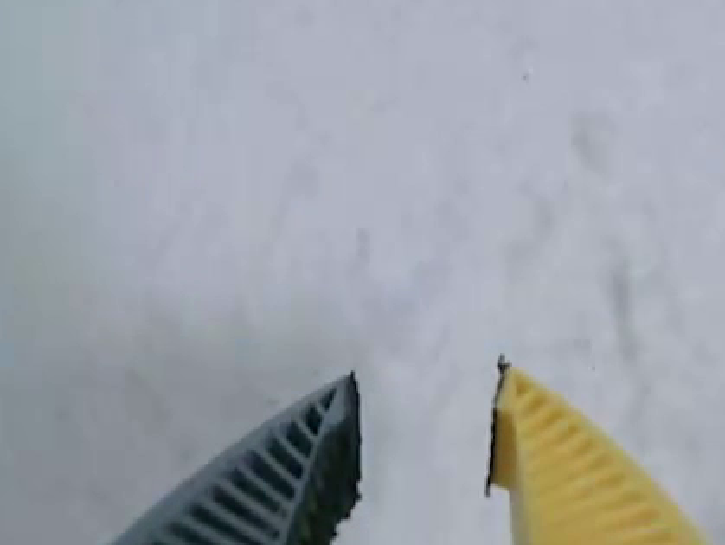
Measure the straight-line distance from the point at [106, 225] to the point at [552, 526].
[A] 14.2 cm [B] 24.4 cm
-> A
Is the point at [552, 526] nearer the camera than the point at [628, 258] is?
[A] Yes [B] No
-> A
How far does the point at [402, 333] lie from the point of view of this shot?
[A] 18.2 cm [B] 11.3 cm [C] 29.1 cm [D] 7.1 cm
-> A
Need the farther of the point at [637, 255] and the point at [319, 51] from the camera.
[A] the point at [319, 51] [B] the point at [637, 255]
-> A
What's the camera depth reading for the point at [66, 18]?
[A] 11.1 cm [B] 22.0 cm
-> B
Can you tell how far the point at [106, 225] is from the camera?
[A] 11.3 cm [B] 20.0 cm
-> B
